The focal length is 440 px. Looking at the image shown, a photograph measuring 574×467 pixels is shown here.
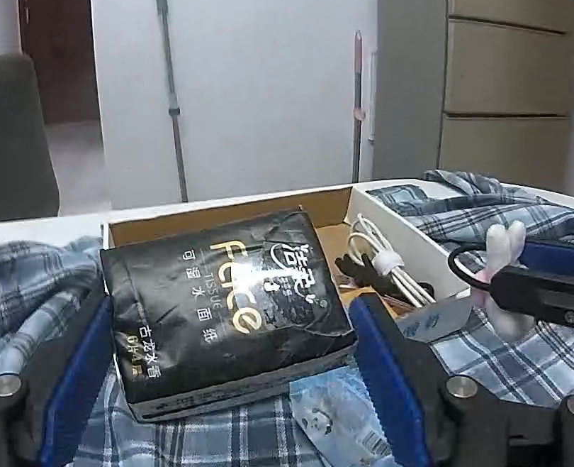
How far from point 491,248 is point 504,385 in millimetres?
135

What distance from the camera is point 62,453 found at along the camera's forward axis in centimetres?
6.8

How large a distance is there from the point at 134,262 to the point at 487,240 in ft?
0.470

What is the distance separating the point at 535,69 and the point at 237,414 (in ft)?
3.978

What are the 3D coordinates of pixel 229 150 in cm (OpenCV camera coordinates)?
(-19.4, -28.2, 146.4)

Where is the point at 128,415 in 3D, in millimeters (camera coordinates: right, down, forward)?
(-85, 105, 219)

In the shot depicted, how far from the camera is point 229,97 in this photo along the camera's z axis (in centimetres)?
138.1

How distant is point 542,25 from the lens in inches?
38.09

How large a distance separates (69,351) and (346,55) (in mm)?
1485

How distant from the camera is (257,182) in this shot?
1.542 m

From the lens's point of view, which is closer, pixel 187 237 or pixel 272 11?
pixel 187 237

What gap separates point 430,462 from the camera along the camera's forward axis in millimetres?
68

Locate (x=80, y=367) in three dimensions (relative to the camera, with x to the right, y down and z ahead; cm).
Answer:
(-4.4, 3.1, 8.5)

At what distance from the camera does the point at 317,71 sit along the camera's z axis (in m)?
1.409

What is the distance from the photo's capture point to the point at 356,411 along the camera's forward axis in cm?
19.8

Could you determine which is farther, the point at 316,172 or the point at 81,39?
the point at 81,39

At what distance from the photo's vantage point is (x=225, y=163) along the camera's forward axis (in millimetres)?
1482

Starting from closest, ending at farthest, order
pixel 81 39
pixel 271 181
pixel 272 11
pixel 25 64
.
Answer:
pixel 25 64 → pixel 272 11 → pixel 271 181 → pixel 81 39

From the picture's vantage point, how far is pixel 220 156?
4.806ft

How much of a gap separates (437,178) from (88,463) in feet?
1.743

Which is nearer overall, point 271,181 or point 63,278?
point 63,278

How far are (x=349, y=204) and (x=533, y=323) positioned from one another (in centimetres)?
28.1

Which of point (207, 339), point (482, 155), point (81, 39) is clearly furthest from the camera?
point (81, 39)
